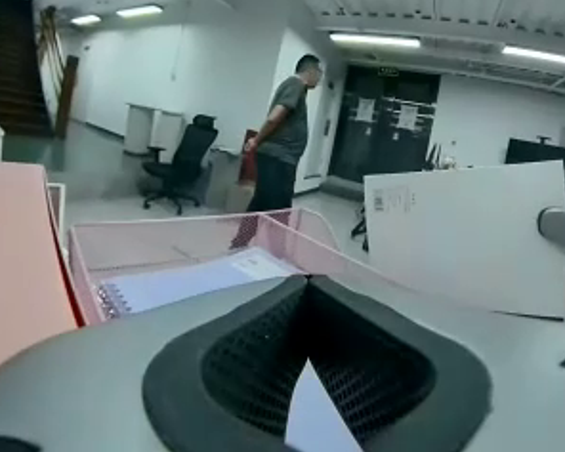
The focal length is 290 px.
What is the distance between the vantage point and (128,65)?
4.056m

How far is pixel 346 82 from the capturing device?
15.101ft

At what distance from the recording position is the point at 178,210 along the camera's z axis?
294.4 cm

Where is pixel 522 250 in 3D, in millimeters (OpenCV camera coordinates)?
(194, 33, 201)

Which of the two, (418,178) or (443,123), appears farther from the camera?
(443,123)

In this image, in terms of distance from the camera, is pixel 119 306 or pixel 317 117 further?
pixel 317 117

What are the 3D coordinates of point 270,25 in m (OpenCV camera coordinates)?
(-0.191, -2.386, 2.902)

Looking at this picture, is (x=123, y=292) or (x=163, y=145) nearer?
(x=123, y=292)

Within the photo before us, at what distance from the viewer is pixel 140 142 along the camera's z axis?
150.41 inches

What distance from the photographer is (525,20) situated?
6.427 feet

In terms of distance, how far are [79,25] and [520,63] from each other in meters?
7.662

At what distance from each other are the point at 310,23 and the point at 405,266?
13.277 feet

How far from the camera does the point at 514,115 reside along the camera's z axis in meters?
3.533

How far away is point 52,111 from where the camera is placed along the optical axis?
11.727 ft

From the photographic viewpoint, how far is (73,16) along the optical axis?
3.764m

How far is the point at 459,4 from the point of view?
213.4cm

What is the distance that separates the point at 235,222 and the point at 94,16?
5956 millimetres

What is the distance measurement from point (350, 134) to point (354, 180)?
2.732 ft

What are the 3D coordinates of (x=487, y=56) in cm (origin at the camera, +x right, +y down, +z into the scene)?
(289.1, -218.4, 293.3)

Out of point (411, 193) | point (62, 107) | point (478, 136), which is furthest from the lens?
point (478, 136)

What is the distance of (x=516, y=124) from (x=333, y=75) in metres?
3.193

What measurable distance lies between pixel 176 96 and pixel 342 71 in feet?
9.518

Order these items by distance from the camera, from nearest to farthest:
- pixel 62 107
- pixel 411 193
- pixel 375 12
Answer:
pixel 411 193
pixel 375 12
pixel 62 107
